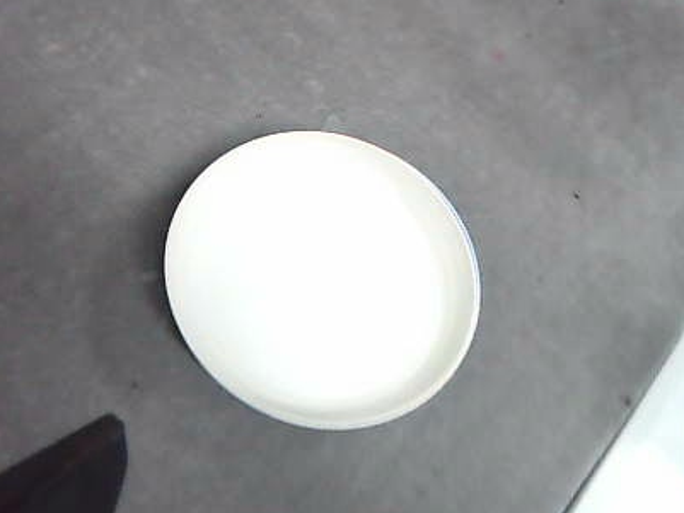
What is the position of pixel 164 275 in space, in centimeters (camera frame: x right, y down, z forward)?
(-11.2, 1.2, 50.6)

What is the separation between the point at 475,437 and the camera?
0.508m

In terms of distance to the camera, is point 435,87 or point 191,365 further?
point 435,87

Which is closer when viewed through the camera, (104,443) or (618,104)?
(104,443)

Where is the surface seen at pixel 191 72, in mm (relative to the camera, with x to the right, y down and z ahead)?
(-106, -131, 562)

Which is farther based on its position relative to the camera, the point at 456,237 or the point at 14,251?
the point at 456,237

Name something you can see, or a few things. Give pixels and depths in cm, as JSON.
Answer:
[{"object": "white plate", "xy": [321, 278], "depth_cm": 51.6}]

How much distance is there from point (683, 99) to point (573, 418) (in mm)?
308

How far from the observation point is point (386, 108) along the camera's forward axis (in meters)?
0.585

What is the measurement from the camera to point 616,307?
0.563 m

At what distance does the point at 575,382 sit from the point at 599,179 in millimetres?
169

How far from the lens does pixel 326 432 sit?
491mm

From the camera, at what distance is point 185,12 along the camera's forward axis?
578 mm

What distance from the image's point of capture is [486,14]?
2.085 feet

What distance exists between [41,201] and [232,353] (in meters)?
0.155

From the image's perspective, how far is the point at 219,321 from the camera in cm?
49.1

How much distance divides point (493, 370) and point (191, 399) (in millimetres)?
200

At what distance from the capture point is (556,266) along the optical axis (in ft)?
1.857
